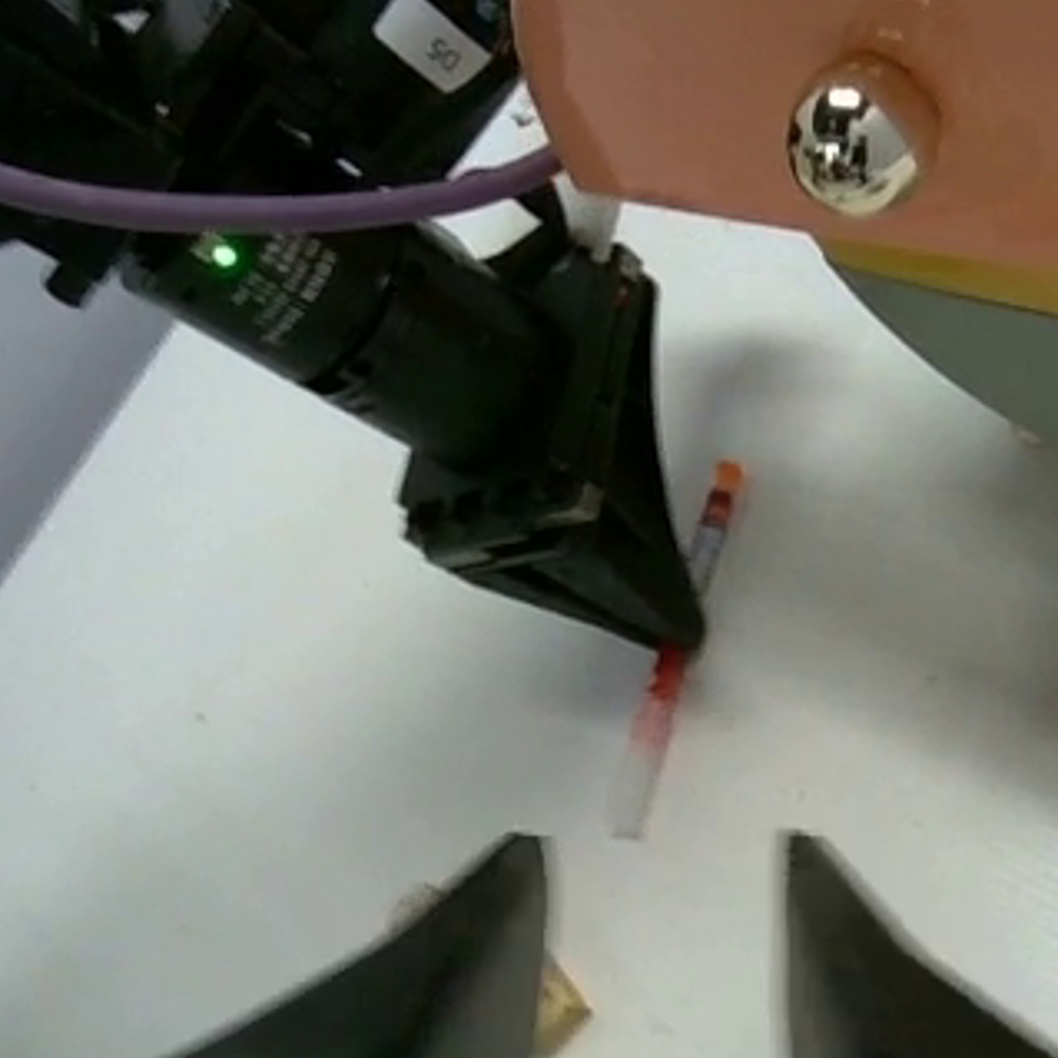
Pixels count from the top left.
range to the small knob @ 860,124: 0.188 meters.
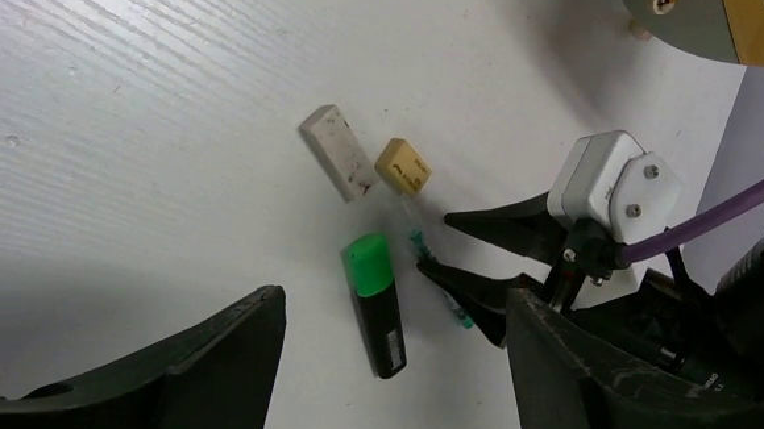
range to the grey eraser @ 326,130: 0.272 meters.
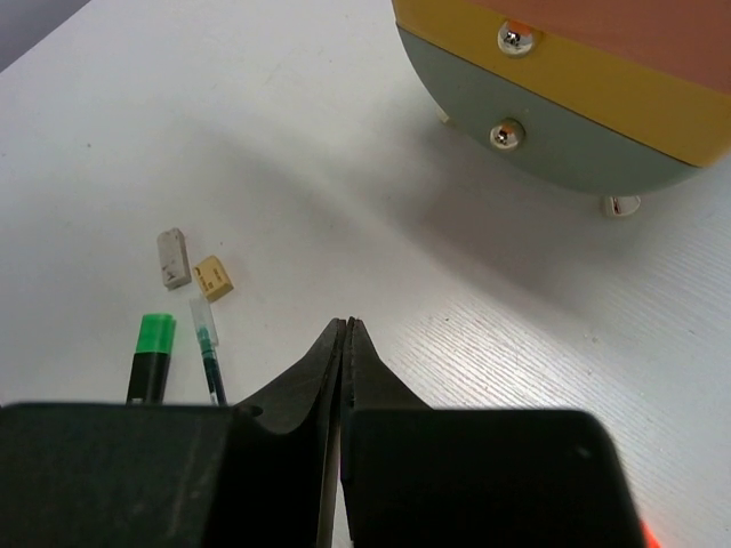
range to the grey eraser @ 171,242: 0.391 meters.
